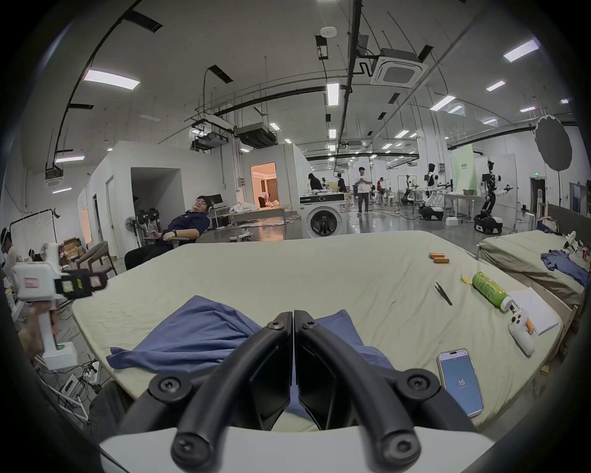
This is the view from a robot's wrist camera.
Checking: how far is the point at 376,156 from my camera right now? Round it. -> Roughly 730 centimetres.
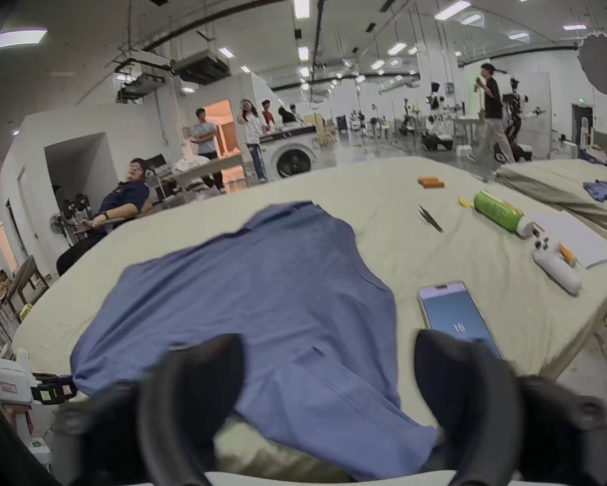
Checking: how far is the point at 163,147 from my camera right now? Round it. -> Roughly 578 centimetres.
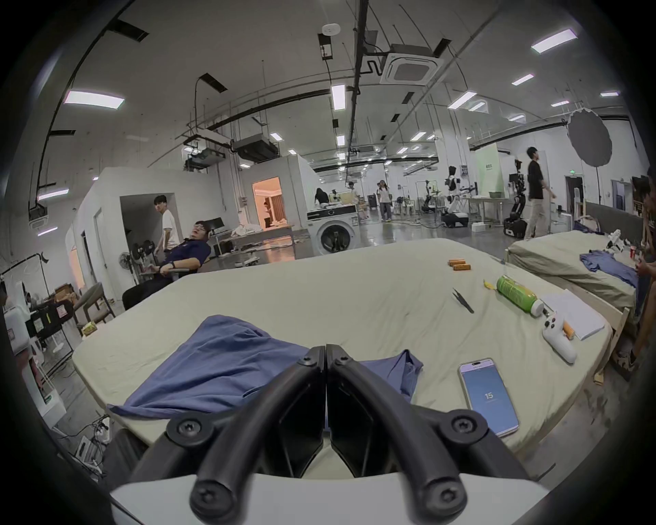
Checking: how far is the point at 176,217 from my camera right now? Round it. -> Roughly 456 centimetres.
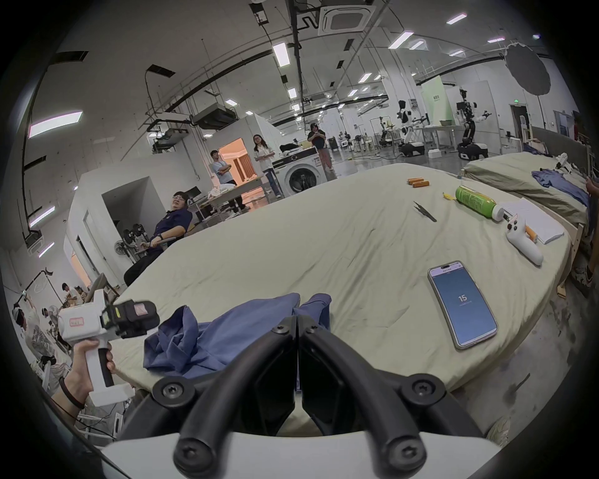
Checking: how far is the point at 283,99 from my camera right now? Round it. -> Roughly 684 centimetres.
